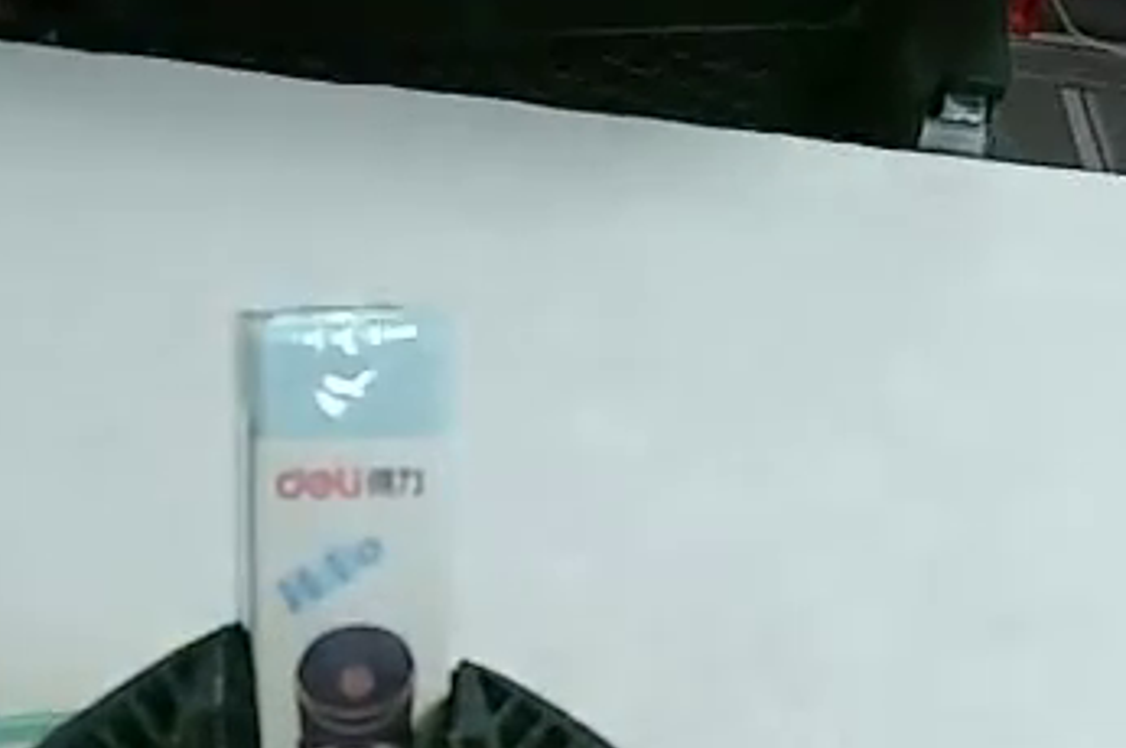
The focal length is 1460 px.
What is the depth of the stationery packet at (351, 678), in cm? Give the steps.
True size ≈ 1.7 cm
Edges: (258, 678), (444, 678)
Size in the image = 444 - 258 = 186 px
Depth = focal length * true size / size in the image = 1460 * 1.7 / 186 = 13.3 cm
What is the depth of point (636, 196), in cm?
45.0
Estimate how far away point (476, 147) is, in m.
0.465
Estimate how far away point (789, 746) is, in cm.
32.5
